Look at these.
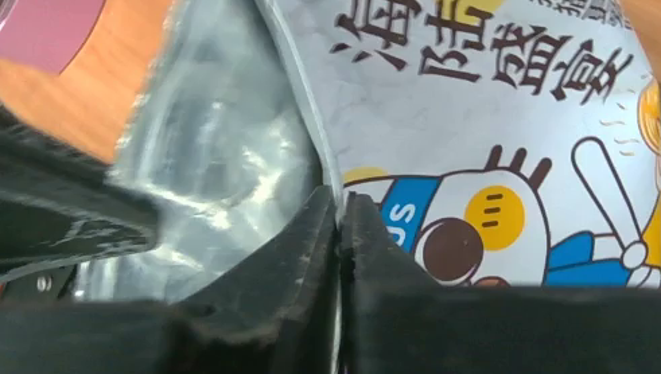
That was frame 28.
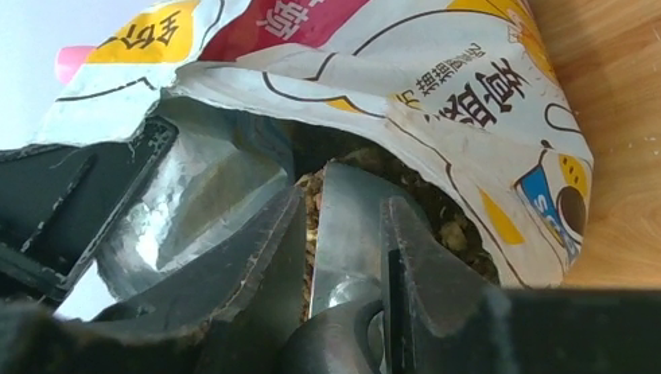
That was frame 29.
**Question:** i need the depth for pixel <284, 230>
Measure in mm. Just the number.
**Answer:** 120

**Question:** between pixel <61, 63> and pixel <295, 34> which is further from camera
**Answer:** pixel <61, 63>

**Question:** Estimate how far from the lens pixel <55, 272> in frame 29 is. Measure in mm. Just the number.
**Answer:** 252

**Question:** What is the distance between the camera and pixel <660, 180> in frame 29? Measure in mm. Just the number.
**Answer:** 287

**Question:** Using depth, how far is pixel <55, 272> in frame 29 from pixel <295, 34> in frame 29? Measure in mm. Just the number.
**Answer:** 148

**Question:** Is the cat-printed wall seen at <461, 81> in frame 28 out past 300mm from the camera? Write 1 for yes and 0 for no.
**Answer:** 0

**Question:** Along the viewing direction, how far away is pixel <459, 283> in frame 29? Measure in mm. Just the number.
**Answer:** 86

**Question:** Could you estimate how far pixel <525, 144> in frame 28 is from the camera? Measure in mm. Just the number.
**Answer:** 190

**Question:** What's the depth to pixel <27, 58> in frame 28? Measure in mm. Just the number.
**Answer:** 444

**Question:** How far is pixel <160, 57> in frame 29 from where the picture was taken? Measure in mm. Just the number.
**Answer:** 254

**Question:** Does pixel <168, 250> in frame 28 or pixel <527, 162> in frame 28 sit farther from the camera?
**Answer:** pixel <527, 162> in frame 28

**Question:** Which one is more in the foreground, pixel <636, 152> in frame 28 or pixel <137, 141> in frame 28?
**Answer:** pixel <137, 141> in frame 28

